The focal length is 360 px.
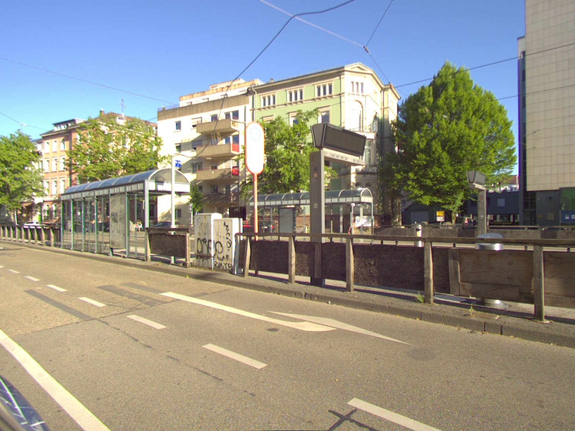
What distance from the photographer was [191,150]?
149 ft

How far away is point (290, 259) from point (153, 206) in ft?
193

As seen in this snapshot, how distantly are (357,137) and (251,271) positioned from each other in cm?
403

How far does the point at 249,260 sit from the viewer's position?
8.36 metres

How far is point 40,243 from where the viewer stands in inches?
856

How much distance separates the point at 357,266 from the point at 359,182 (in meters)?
29.0

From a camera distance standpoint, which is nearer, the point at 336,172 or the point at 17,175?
the point at 336,172

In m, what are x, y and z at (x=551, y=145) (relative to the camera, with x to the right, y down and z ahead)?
(24.00, -6.17, 32.16)

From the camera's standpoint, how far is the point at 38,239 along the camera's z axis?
65.1 ft

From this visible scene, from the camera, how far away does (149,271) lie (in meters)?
9.95

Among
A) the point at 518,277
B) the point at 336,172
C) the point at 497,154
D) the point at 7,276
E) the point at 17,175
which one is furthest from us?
the point at 17,175

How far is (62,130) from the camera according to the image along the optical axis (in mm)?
59570

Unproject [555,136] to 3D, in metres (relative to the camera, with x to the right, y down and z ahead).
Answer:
(24.21, -6.90, 31.98)

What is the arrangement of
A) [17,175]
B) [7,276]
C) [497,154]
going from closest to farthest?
[7,276]
[497,154]
[17,175]

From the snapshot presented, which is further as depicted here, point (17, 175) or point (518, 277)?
point (17, 175)

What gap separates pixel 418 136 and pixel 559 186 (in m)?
13.8

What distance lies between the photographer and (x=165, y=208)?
155 ft

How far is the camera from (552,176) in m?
32.1

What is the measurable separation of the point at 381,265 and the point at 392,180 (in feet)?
84.8

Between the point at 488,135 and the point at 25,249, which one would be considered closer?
the point at 25,249

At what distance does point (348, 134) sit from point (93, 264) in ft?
30.7

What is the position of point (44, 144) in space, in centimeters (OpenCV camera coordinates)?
(-4129, -1172, 6145)

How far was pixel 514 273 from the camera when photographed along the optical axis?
4.75m
